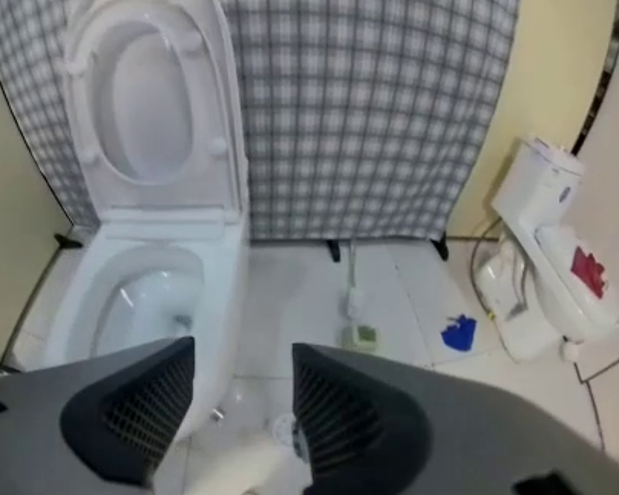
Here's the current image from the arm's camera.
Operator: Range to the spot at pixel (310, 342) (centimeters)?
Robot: approx. 79.4 cm
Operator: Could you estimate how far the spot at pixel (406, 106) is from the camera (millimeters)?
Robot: approx. 665 mm
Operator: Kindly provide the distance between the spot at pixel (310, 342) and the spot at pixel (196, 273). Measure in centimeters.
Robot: approx. 47.5 cm
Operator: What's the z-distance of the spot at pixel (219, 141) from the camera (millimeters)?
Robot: approx. 380 mm
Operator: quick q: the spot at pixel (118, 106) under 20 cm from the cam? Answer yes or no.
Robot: no
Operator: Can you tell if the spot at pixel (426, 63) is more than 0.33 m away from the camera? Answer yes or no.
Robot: yes
